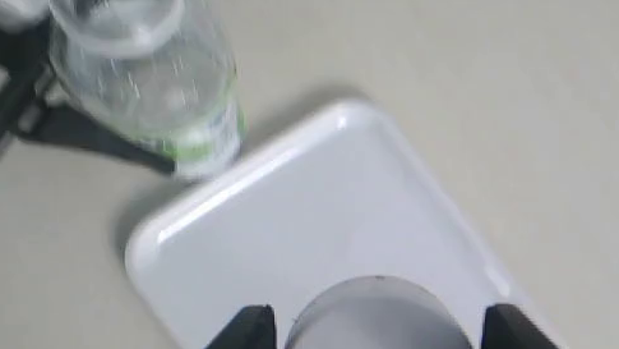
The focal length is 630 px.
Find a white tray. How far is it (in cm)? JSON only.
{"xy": [333, 202], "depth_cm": 41.9}
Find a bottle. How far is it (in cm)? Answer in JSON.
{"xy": [141, 58], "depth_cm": 22.4}
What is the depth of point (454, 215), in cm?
43.0
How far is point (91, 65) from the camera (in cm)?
23.2
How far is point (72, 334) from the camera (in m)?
0.38
